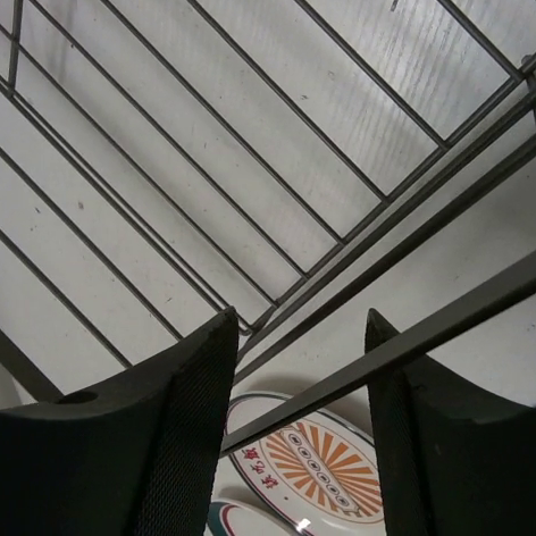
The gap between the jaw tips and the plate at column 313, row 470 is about 0.238 metres.
